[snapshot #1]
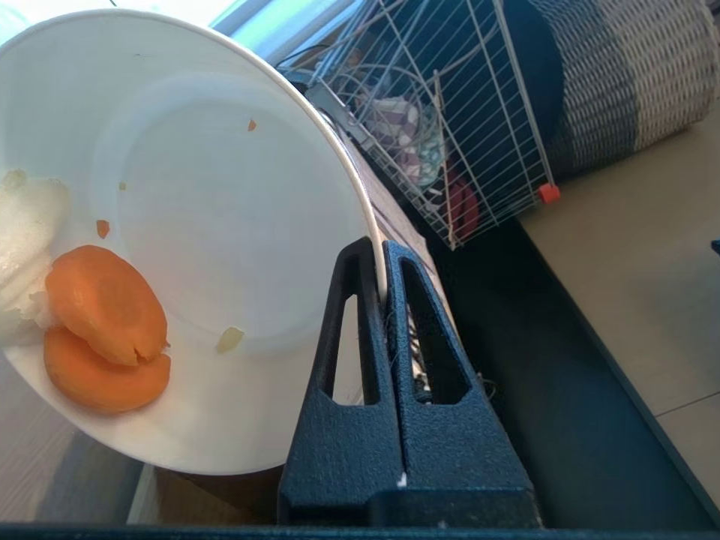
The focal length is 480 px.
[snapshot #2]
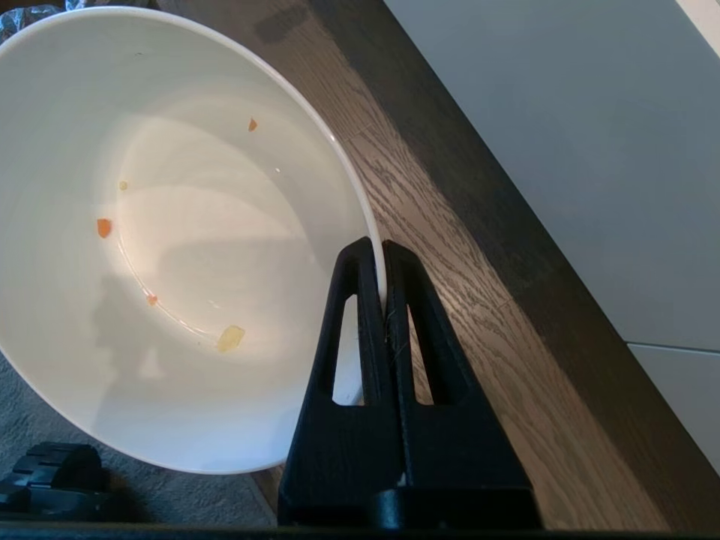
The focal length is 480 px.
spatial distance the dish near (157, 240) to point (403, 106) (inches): 24
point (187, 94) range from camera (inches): 6
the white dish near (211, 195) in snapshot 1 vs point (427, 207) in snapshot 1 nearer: white dish near (211, 195) in snapshot 1
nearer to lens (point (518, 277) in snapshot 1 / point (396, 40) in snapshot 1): point (396, 40) in snapshot 1
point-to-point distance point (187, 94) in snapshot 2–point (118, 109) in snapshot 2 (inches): 1
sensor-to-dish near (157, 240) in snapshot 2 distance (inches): 7
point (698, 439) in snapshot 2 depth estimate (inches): 22
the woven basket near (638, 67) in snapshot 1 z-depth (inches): 34
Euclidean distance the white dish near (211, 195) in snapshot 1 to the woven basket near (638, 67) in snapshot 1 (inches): 37
